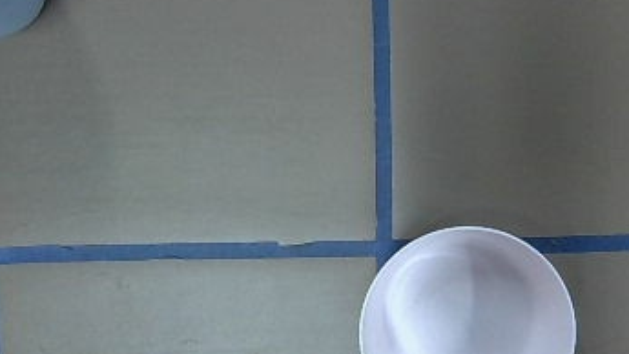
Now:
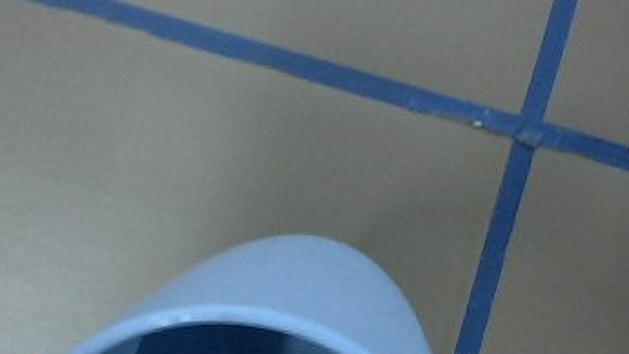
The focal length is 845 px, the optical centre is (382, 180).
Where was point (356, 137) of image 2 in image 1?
out of view
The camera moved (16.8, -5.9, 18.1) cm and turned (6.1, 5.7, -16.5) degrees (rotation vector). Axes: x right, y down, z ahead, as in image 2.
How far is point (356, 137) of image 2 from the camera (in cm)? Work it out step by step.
Same point in image 1: out of view, so can't triangulate
Depth by eye ≈ 33.4 cm
